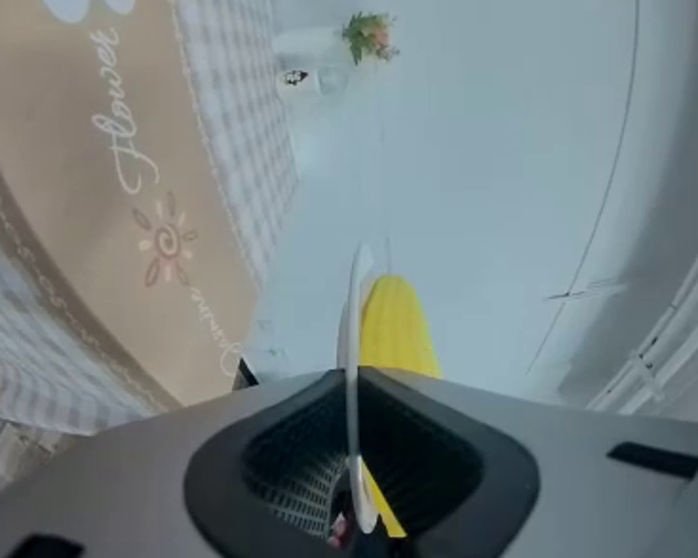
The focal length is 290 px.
Subtracting the depth of the surface at (493, 244) from that of the surface at (596, 315) gives 35.3 cm.
The segment joining the surface at (596, 315) and the surface at (493, 244) has a length of 109.9 cm.
From the surface at (177, 294) to the surface at (465, 139) it is 100.2 cm.
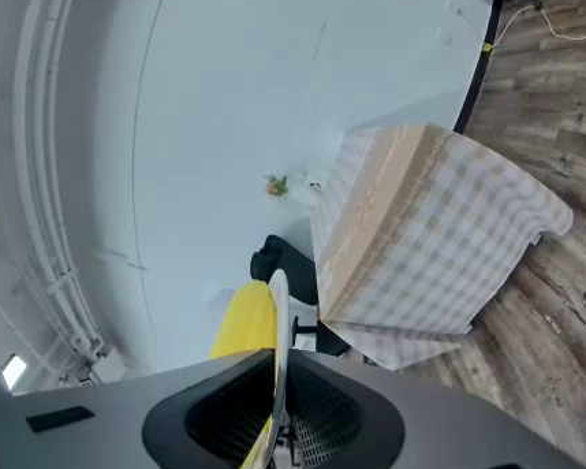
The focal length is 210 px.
Subtracting the depth of the surface at (265, 111) from that of the surface at (260, 246) gives 44.6 cm.
The segment joining the surface at (260, 246) and the surface at (142, 252) has a length of 116.9 cm.
From the surface at (265, 111) to the surface at (424, 331) it is 133.9 cm.
